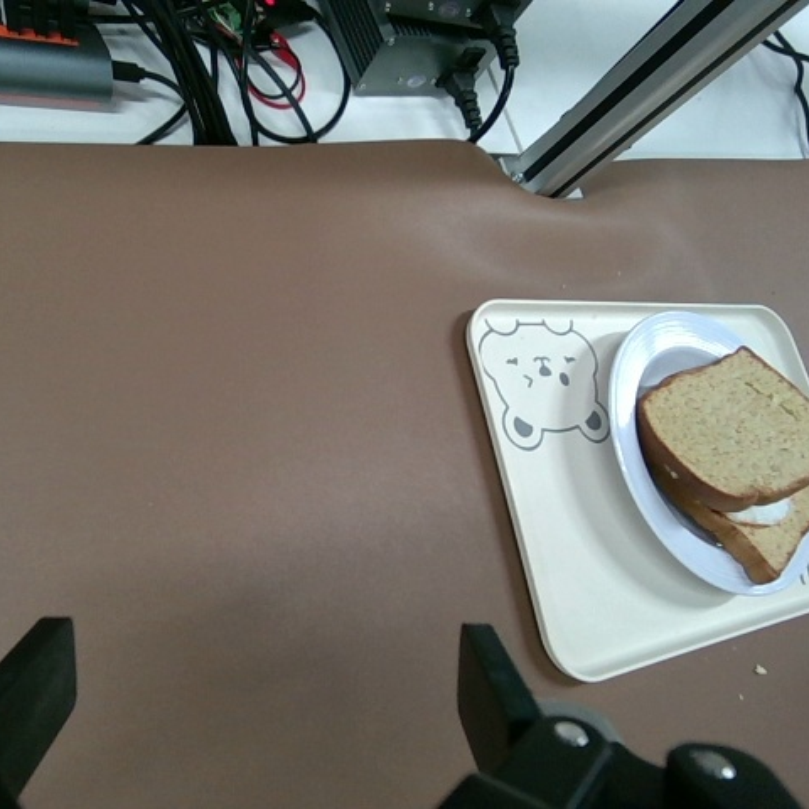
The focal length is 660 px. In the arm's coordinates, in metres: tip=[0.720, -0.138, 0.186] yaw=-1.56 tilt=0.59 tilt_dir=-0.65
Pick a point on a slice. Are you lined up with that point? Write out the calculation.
Slice: pixel (727, 428)
Going straight down, the gripper lands at: (150, 661)
Gap right in the image ≈ 0.385 m
Gap up in the image ≈ 0.149 m
Image right, in the arm's axes = (cos(yaw), sin(yaw)) = (cos(-1.56), sin(-1.56)) = (0.011, -1.000)
Image up, in the arm's axes = (-sin(yaw), cos(yaw)) = (1.000, 0.011)
Move = gap right * image right + gap up * image up = 0.385 * (0.011, -1.000) + 0.149 * (1.000, 0.011) = (0.153, -0.383) m
New position = tip + move = (0.720, -0.138) + (0.153, -0.383) = (0.873, -0.521) m
Length of the move = sqrt(0.153^2 + (-0.383)^2) = 0.412 m
Lined up (within 0.02 m)? 0.412 >= 0.02, so no
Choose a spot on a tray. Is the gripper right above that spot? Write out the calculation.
Tray: pixel (617, 605)
Going straight down, the gripper lands at: (150, 661)
Gap right in the image ≈ 0.316 m
Gap up in the image ≈ 0.032 m
Image right, in the arm's axes = (cos(yaw), sin(yaw)) = (cos(-1.56), sin(-1.56)) = (0.011, -1.000)
Image up, in the arm's axes = (-sin(yaw), cos(yaw)) = (1.000, 0.011)
Move = gap right * image right + gap up * image up = 0.316 * (0.011, -1.000) + 0.032 * (1.000, 0.011) = (0.035, -0.316) m
New position = tip + move = (0.720, -0.138) + (0.035, -0.316) = (0.755, -0.454) m
Length of the move = sqrt(0.035^2 + (-0.316)^2) = 0.318 m
Lined up (within 0.02 m)? 0.318 >= 0.02, so no
